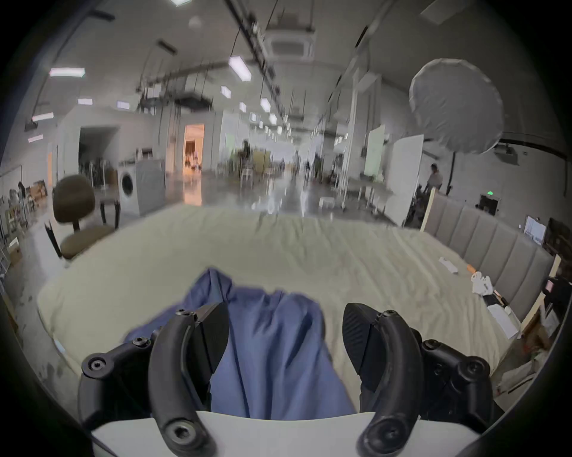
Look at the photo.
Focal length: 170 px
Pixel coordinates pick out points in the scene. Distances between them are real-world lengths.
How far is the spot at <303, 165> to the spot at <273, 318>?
7481 millimeters
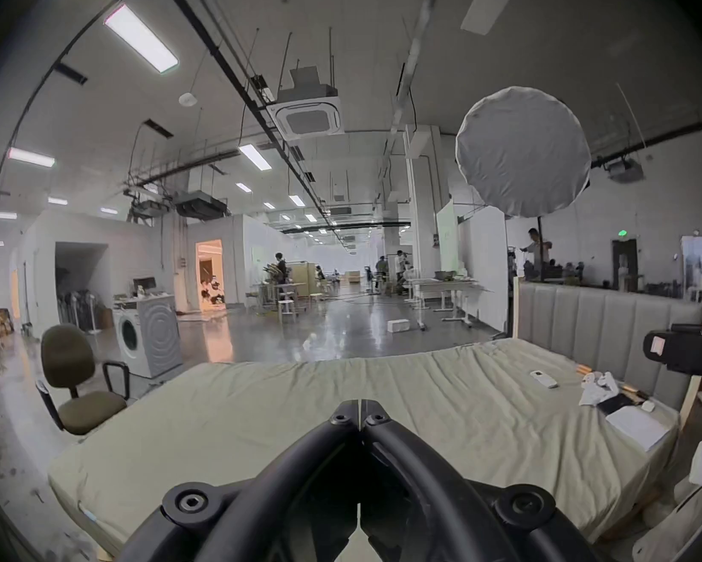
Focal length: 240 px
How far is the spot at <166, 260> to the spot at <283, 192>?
4455 millimeters
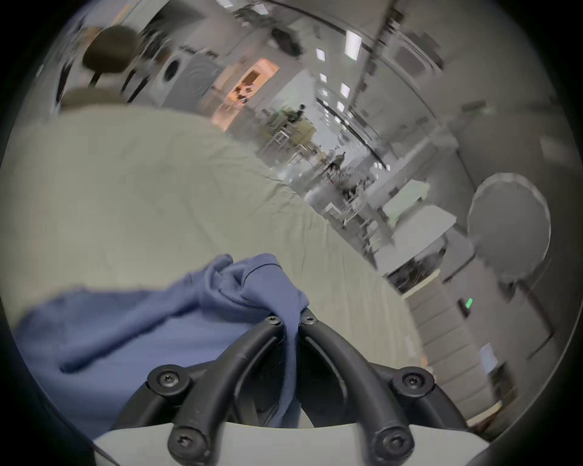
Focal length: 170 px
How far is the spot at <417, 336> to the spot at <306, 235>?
1075 millimeters
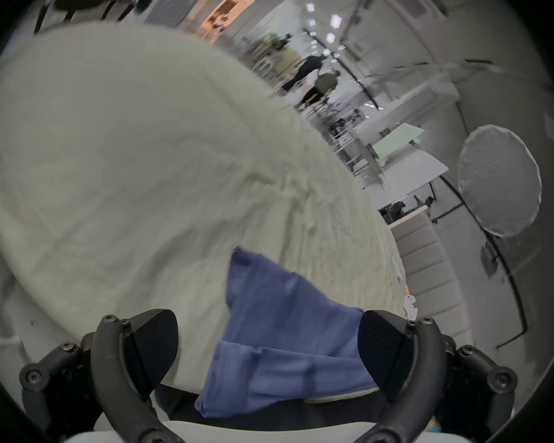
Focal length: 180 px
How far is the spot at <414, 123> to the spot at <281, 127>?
6634 millimeters
